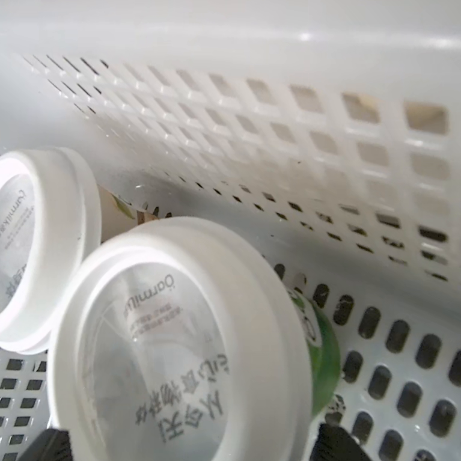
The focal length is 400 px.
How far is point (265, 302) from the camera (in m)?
0.088
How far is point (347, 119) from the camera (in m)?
0.076
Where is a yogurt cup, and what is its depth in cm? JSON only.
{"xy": [221, 439], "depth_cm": 8.7}
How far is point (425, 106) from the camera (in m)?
0.062
